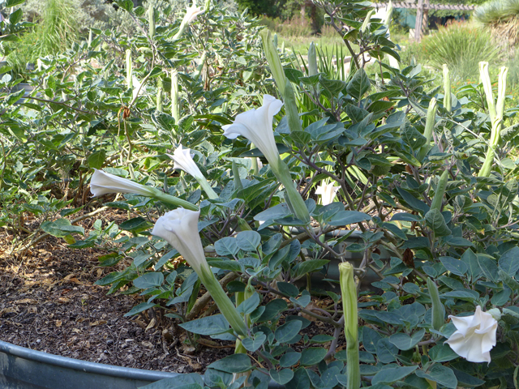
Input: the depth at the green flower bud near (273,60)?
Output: The camera is 950 mm from the green flower bud near (273,60).
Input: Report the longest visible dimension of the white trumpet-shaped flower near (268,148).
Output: I'd say 177 mm.
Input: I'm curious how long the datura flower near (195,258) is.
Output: Roughly 188 mm.
